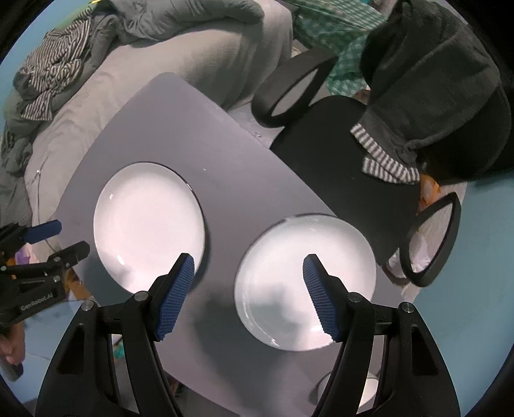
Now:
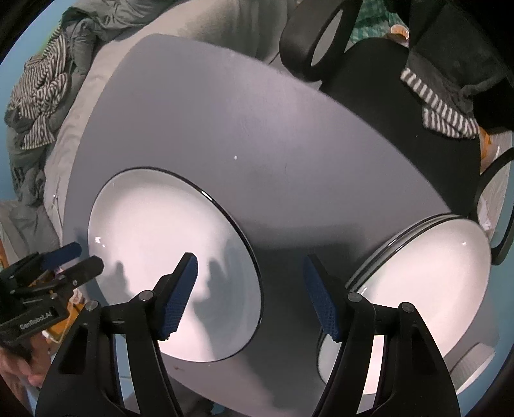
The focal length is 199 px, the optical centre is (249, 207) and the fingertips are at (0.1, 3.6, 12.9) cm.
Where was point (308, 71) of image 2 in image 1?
[269, 120]
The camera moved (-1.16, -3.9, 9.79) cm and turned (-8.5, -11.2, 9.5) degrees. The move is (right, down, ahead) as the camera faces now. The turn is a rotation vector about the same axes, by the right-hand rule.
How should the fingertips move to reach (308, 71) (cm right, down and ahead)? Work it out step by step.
Match in image 1: (269, 120)
Lens distortion: too large to triangulate
Depth by eye ≈ 21.6 cm
Right of the camera ≈ 8.0 cm
Down from the camera ≈ -18.7 cm
Offset = (right, down, depth) − fingertips = (8.0, -18.7, 21.6) − (0.1, 3.6, 12.9) = (7.9, -22.3, 8.7) cm
Between the fingers? no
